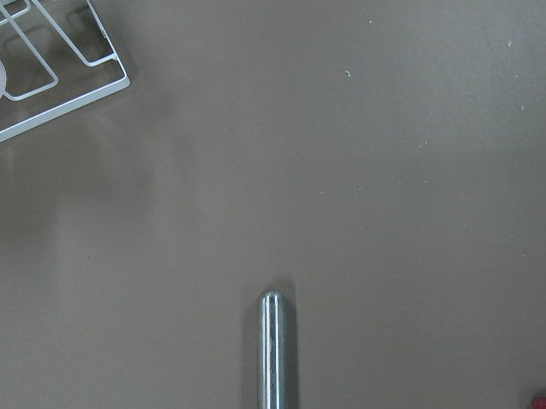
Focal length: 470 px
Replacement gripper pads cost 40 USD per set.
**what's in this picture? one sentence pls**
A metal rod and part of a wire frame lie on a plain flat surface, with a bit of another object just showing in the bottom right corner.

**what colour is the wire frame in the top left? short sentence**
The wire frame is white.

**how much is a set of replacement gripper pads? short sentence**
A set costs 40 USD.

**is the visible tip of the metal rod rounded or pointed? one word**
Rounded

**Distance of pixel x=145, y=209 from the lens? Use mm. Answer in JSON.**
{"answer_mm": 417}

